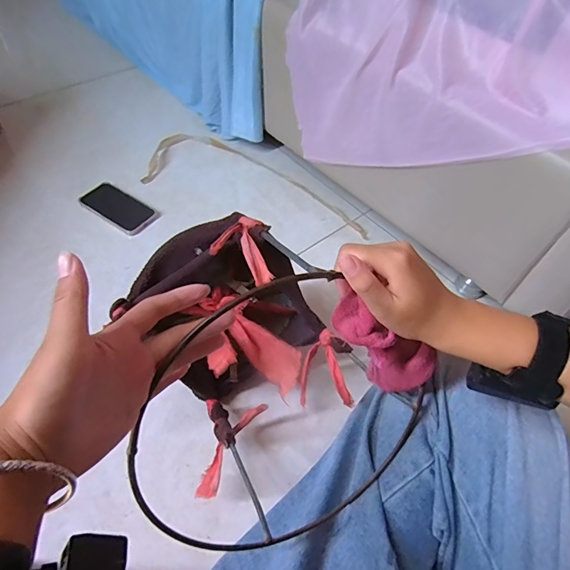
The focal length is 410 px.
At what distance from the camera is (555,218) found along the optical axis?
1.813ft

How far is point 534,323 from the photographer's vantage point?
1.050 ft

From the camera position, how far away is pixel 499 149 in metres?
0.551

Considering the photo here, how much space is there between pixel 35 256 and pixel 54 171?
22.9cm

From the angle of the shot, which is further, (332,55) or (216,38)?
(216,38)

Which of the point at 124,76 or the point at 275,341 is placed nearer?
the point at 275,341

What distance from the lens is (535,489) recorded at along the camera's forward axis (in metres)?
0.392

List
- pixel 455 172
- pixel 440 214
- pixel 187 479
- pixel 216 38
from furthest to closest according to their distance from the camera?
pixel 216 38 > pixel 440 214 > pixel 455 172 > pixel 187 479

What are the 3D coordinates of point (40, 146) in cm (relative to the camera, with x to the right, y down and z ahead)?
(-53.6, -30.2, 90.7)

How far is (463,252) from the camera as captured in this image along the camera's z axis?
69.2cm

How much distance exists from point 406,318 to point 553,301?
15.78 inches

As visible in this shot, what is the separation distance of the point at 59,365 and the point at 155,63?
1129mm

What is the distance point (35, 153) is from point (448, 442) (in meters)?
0.953

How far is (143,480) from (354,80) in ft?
2.164

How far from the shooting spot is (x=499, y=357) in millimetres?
318

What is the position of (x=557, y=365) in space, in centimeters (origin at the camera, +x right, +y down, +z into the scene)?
(20.0, 5.9, 30.4)

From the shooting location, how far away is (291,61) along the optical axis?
73.2 centimetres

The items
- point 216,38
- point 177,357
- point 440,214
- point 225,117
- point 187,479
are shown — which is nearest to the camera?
point 177,357

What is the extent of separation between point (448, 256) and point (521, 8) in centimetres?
36.1

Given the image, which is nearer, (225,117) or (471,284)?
(471,284)

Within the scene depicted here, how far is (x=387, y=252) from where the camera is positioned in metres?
0.318

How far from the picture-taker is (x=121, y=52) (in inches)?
47.08

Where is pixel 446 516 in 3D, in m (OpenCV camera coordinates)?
(0.164, 0.235, 0.420)
